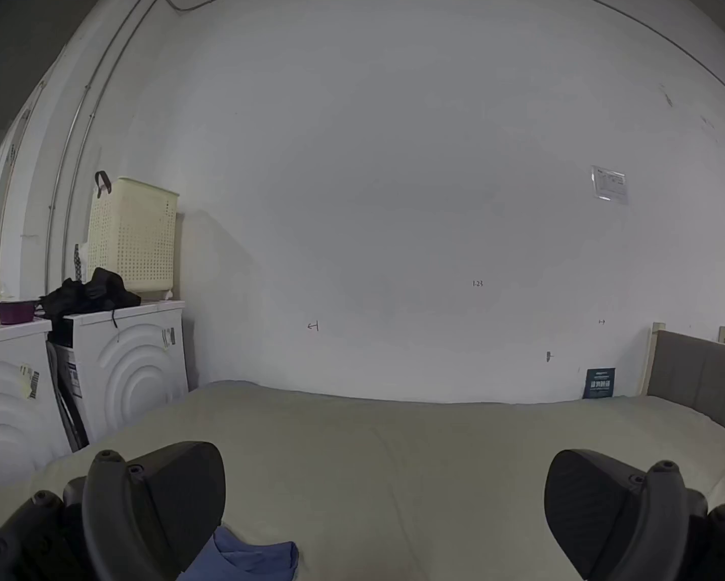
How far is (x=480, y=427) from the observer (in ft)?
2.600

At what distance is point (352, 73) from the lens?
43.45 inches

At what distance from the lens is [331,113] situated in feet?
3.672

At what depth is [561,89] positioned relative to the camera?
0.951 m

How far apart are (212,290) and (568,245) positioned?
1574 mm

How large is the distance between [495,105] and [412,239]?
29.07 inches

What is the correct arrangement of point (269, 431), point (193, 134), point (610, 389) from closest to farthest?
point (269, 431) → point (610, 389) → point (193, 134)

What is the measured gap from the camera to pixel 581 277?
976 millimetres

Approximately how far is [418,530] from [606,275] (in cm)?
123.6

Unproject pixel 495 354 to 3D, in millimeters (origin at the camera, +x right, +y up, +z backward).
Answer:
(526, -248, -1036)

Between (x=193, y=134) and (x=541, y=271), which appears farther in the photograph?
(x=193, y=134)

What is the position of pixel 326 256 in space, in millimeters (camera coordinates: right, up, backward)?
(-142, 136, -1134)

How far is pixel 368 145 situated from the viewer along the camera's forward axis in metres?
1.098

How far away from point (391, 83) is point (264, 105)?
600 millimetres

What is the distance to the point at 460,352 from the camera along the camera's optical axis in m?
1.057

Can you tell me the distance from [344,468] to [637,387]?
143.3cm

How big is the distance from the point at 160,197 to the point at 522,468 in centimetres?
164.6

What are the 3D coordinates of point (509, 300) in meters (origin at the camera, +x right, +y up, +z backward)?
(0.575, -0.034, -1.028)

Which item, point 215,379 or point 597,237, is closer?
point 597,237

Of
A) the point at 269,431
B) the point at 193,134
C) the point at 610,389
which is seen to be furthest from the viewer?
the point at 193,134

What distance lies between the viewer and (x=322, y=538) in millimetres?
363

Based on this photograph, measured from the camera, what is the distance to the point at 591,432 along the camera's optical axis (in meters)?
0.646

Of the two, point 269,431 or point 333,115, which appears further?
point 333,115
